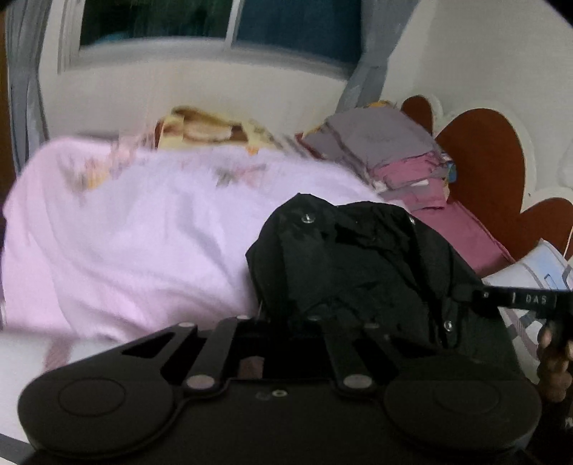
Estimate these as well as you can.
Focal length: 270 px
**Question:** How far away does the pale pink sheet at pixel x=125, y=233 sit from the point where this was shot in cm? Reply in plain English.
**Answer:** Somewhere near 30.8 centimeters.

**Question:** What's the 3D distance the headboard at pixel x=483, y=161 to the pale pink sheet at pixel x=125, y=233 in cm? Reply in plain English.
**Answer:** Straight line: 140.9 centimeters.

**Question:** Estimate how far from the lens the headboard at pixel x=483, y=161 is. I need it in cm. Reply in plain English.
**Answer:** Estimated at 97.8 centimeters.

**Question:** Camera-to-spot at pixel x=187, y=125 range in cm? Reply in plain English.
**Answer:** Estimated at 90.3 centimeters.

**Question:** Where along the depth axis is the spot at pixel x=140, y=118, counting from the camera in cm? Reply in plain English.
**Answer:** Its depth is about 108.3 centimeters.

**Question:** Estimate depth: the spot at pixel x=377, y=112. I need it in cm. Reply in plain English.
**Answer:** Depth: 120.5 centimeters.

